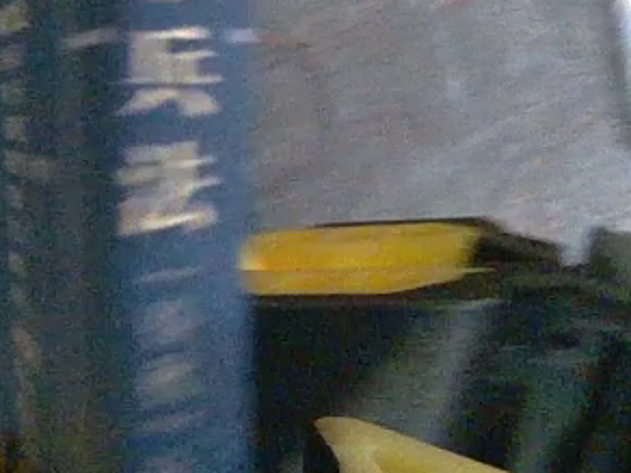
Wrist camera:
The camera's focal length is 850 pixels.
1. The upright book at (163, 130) or point (260, 303): which one is nearer the camera? Reply in plain English.
The upright book at (163, 130) and point (260, 303) differ in depth, and the closer of them is the upright book at (163, 130).
2. Give me the range from the camera to point (256, 307). Reply in plain English.
Measured from the camera, point (256, 307) is 11.6 centimeters away.
3. Point (119, 327) or point (580, 439): which one is farther away from the camera? Reply in plain English.
From the camera's viewpoint, the farther of point (119, 327) and point (580, 439) is point (580, 439).
4. At what distance from the camera does point (143, 409) appear? Reply in plain English.
The photo places point (143, 409) at a depth of 6.2 centimeters.
5. Can you tell how far point (606, 292) is from the camera? Reply in plain English.
The camera sees point (606, 292) at a depth of 13.2 centimeters.
6. Estimate depth: point (513, 176). Reply in plain English.
The distance from the camera to point (513, 176) is 25.2 centimeters.
7. Between the upright book at (163, 130) and point (606, 292), how far is it? Reply in plain English.
Point (606, 292) and the upright book at (163, 130) are 9.1 centimeters apart.
8. Point (119, 327) from point (513, 176), distance? Reply in plain English.
The Euclidean distance from point (119, 327) to point (513, 176) measures 20.5 centimeters.
